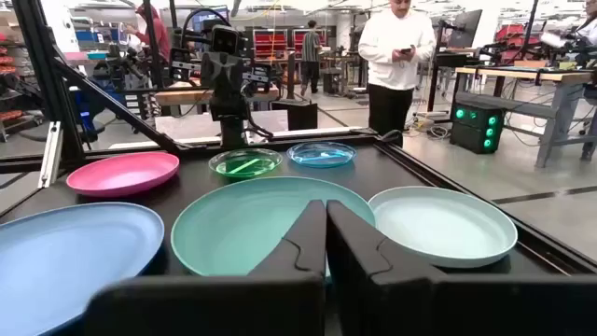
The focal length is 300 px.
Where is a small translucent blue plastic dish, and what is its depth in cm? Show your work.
Location: (312, 154)
Edges: (288, 154), (355, 154)
Apparent size = 355 − 288 = 67 px
Actual size ≈ 15.2 cm
Depth = focal length × actual size ÷ apparent size = 300 × 15.2 ÷ 67 = 68.1 cm
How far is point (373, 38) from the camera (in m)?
2.065
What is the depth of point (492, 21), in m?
3.582
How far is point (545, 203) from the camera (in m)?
2.211
